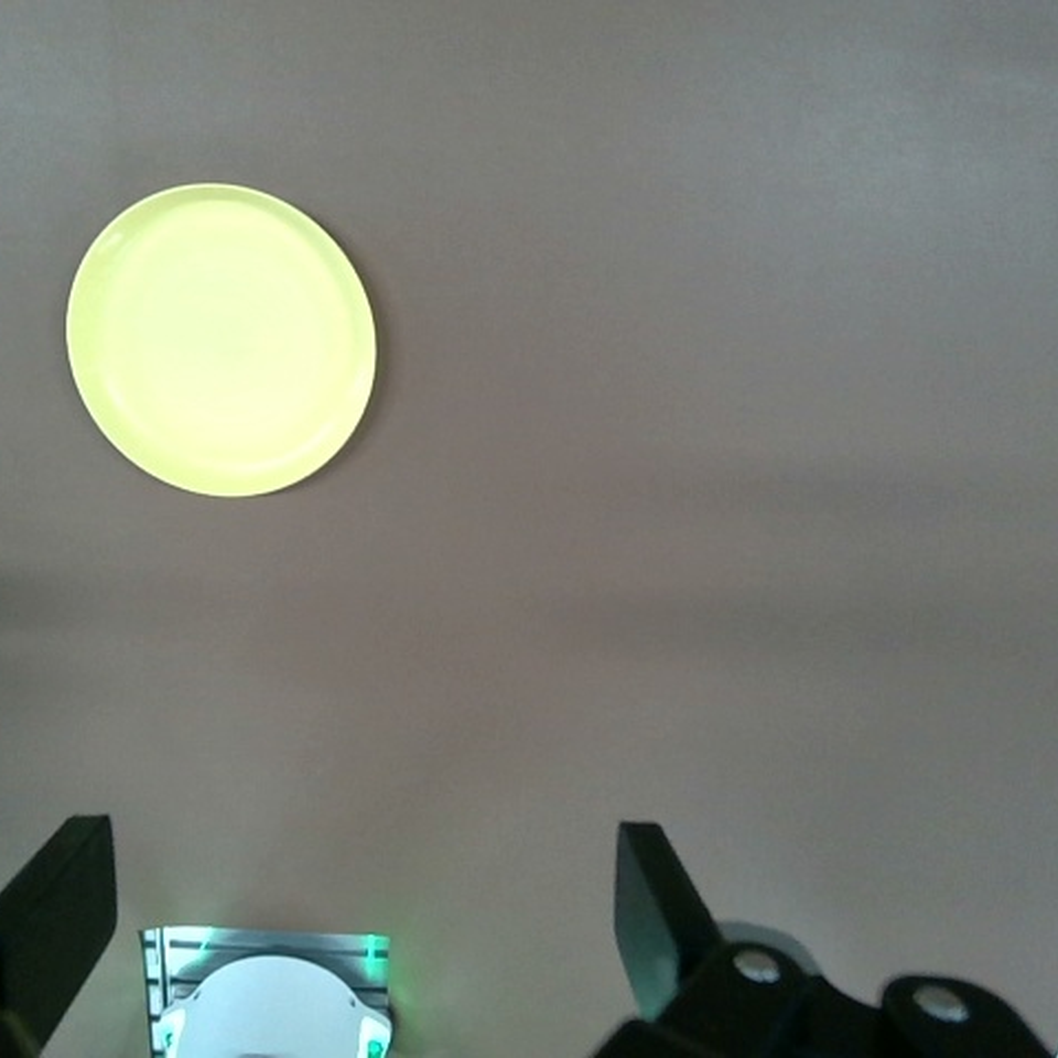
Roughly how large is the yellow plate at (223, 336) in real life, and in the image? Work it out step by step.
True size: about 18.8 cm
Opposite edges: (221, 184), (221, 497)
Size in pixels = 497 - 184 = 313 px
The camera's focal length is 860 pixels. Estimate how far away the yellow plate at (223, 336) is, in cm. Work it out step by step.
Distance from the camera = focal length * true size / size in pixels = 860 * 18.8 / 313 = 51.7 cm
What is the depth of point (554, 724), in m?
0.62
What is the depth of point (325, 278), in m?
0.51
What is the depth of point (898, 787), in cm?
63.4
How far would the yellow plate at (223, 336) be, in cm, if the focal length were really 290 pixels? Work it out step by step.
Distance from the camera = focal length * true size / size in pixels = 290 * 18.8 / 313 = 17.4 cm
